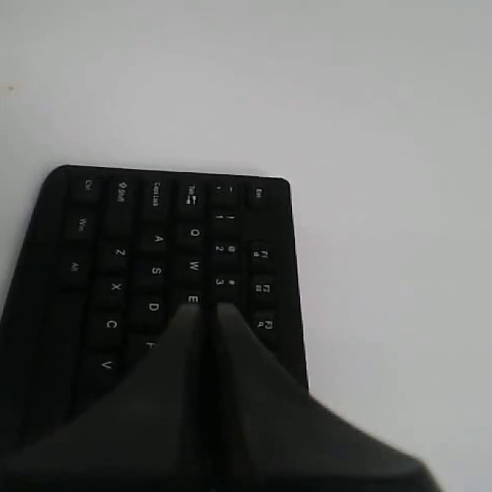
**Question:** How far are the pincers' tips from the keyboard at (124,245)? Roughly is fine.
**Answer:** 6 in

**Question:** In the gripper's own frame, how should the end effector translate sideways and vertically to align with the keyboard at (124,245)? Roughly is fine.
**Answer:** left by 2 in / down by 1 in

